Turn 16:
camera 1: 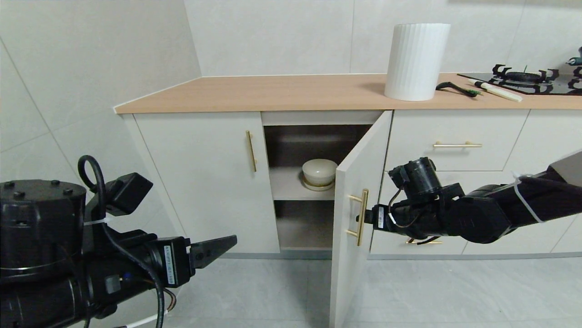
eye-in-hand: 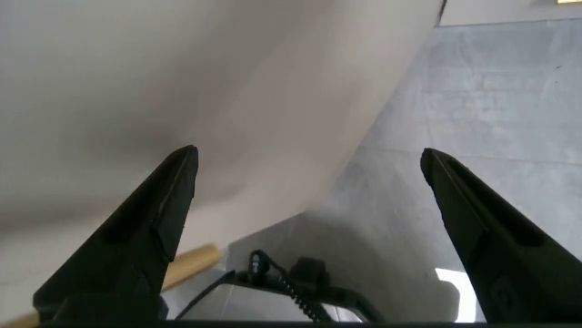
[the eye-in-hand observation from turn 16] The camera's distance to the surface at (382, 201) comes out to sixty-three centimetres.
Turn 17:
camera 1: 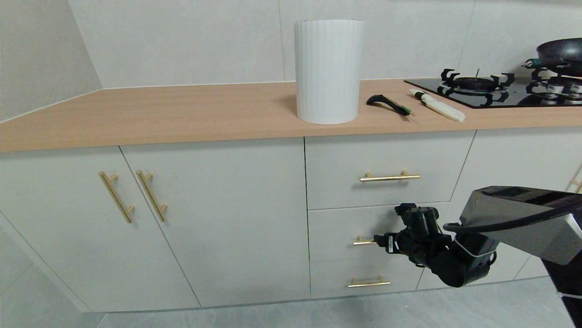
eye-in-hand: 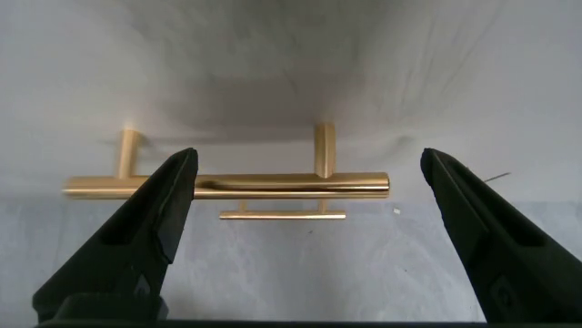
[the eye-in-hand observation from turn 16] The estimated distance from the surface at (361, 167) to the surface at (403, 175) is nine centimetres.
